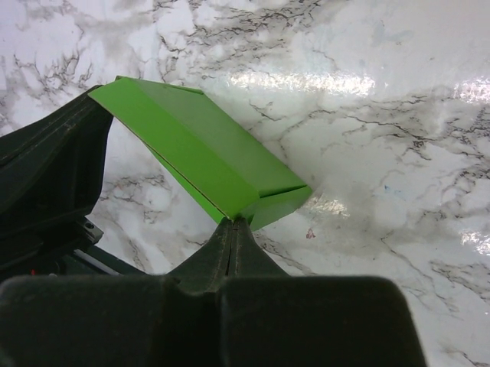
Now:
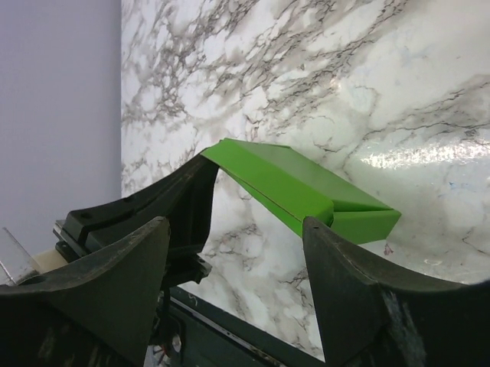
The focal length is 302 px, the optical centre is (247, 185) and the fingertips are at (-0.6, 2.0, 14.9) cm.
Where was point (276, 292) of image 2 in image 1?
[183, 250]
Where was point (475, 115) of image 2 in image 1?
[428, 128]
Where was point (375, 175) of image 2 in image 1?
[314, 158]
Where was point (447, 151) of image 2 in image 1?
[391, 155]
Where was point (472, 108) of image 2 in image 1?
[427, 119]
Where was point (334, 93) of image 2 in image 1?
[285, 48]
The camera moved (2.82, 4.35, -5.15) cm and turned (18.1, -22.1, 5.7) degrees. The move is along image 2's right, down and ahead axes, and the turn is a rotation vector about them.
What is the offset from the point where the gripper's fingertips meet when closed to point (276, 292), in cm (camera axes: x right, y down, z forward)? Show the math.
Same point in image 1: (183, 250)
Lens distortion: small
Corrected for the turn = (183, 250) rotated by (-18.1, 22.1, -5.7) degrees = (314, 363)
Parallax in y = 363 - 292 = 71 px
Pixels from centre = 363 - 185 = 178 px
Depth = (focal length × move down - pixels from centre × move ahead) / parallax = (302 × 4.35 - 178 × (-5.15)) / 71 = (1313.7 - (-916.7)) / 71 = 2230.4 / 71 = 31.4 cm
Right of the camera = (x - centre x) × depth / focal length = (276 - 247) × 31.4 / 302 = 3.0 cm
Down from the camera = (y - centre y) × depth / focal length = (292 - 185) × 31.4 / 302 = 11.1 cm
From the fingertips = (right, down, depth) - fingertips = (3.0, 11.1, 31.4) - (-0.6, 2.0, 14.9) = (3.6, 9.1, 16.5) cm
If I closed now, would that point be between the fingertips? no
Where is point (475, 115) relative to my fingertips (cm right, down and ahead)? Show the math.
Same point in image 1: (428, 128)
Lens distortion: small
Corrected for the turn = (428, 128) rotated by (-18.1, 22.1, -5.7) degrees = (634, 190)
Parallax in x = 634 - 475 = 159 px
Pixels from centre = 634 - 247 = 387 px
Depth = (focal length × move right - pixels from centre × move ahead) / parallax = (302 × 2.82 - 387 × (-5.15)) / 159 = (851.64 - (-1993.05)) / 159 = 2844.69 / 159 = 17.9 cm
Right of the camera ≈ 13.8 cm
Down from the camera ≈ -4.2 cm
From the fingertips = (right, down, depth) - fingertips = (13.8, -4.2, 17.9) - (-0.6, 2.0, 14.9) = (14.4, -6.2, 3.0) cm
If I closed now, would that point be between the fingertips? no
